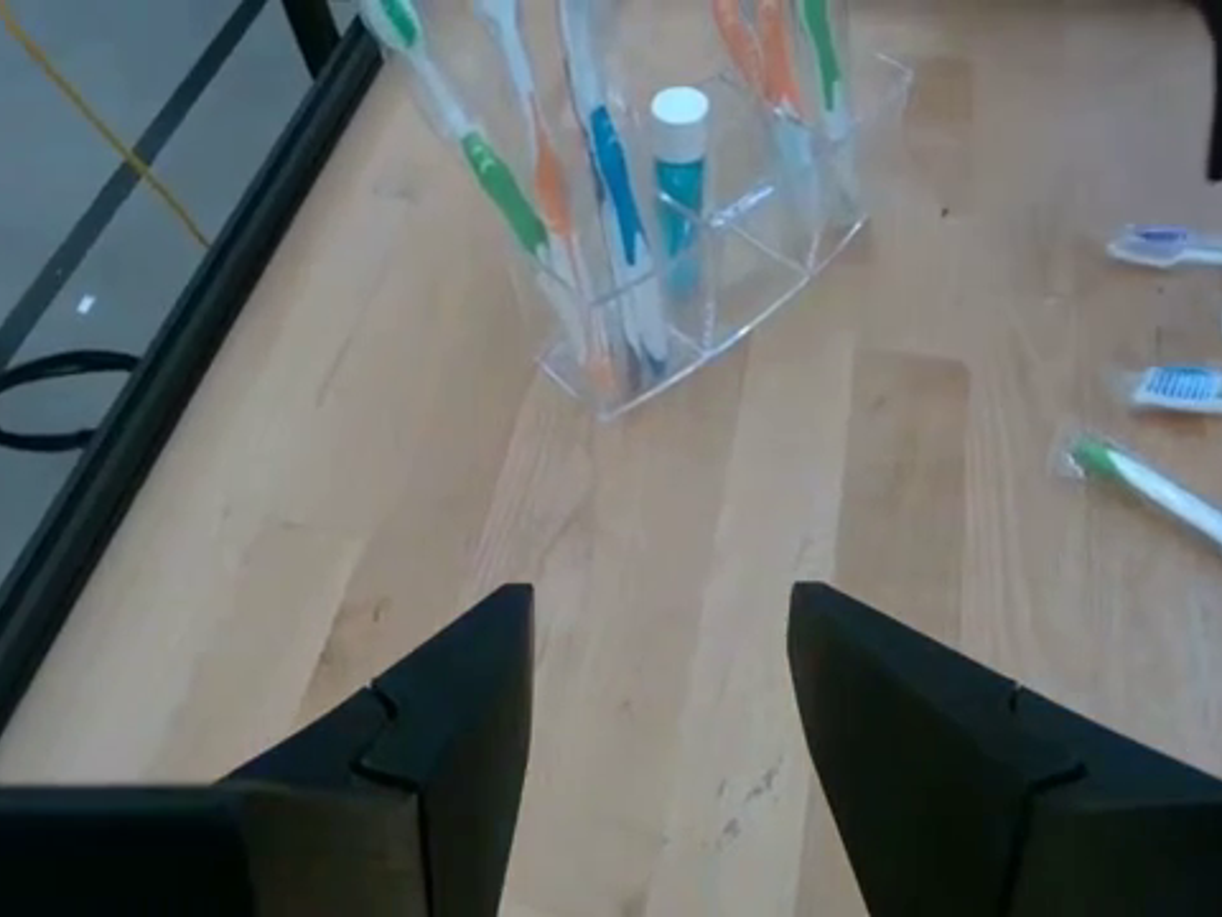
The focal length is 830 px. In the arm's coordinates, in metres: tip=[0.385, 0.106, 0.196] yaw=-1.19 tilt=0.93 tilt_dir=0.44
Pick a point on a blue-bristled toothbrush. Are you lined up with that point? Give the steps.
Blue-bristled toothbrush: pixel (640, 304)
Spot straight below the gripper: (666, 847)
Offset right in the image: about 0.001 m
Offset up in the image: about 0.196 m
Image right, in the arm's axes = (cos(yaw), sin(yaw)) = (cos(-1.19), sin(-1.19)) = (0.372, -0.928)
Image up, in the arm's axes = (-sin(yaw), cos(yaw)) = (0.928, 0.372)
Move = offset right * image right + offset up * image up = 0.001 * (0.372, -0.928) + 0.196 * (0.928, 0.372) = (0.182, 0.072) m
Goal = tip + move = (0.385, 0.106) + (0.182, 0.072) = (0.567, 0.178) m
Length of the move = sqrt(0.182^2 + 0.072^2) = 0.196 m
Lined up (within 0.02 m)? 0.196 >= 0.02, so no
